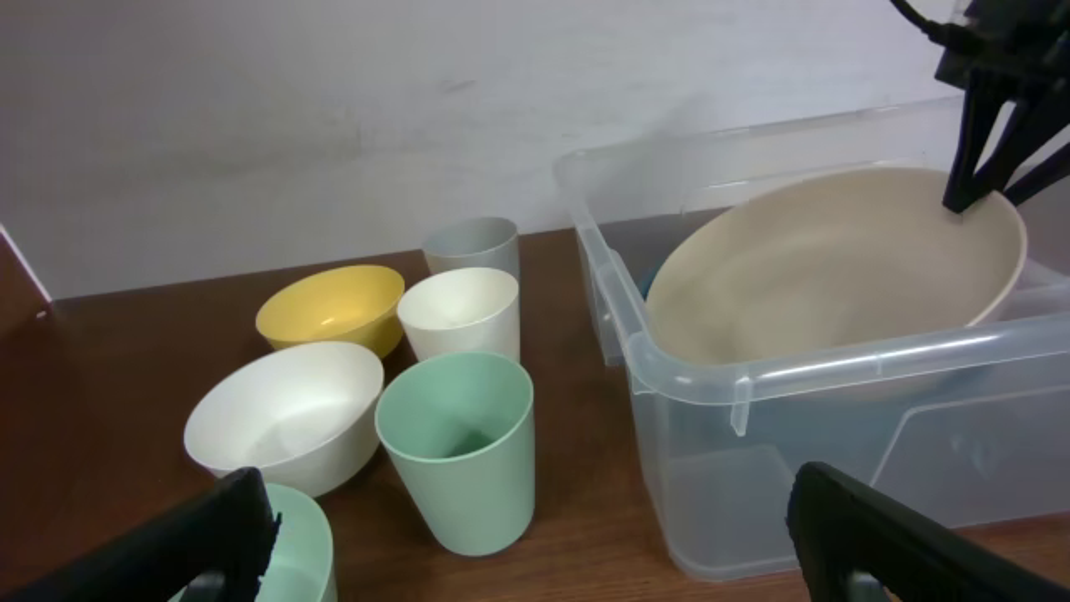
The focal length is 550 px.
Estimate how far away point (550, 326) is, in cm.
44.1
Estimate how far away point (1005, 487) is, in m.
0.225
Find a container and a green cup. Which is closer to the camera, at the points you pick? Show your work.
Container: pixel (930, 410), depth ≈ 19.0 cm
Green cup: pixel (455, 412), depth ≈ 29.5 cm
Compare the depths: 19.0 < 29.5
Answer: container
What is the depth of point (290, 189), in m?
0.577
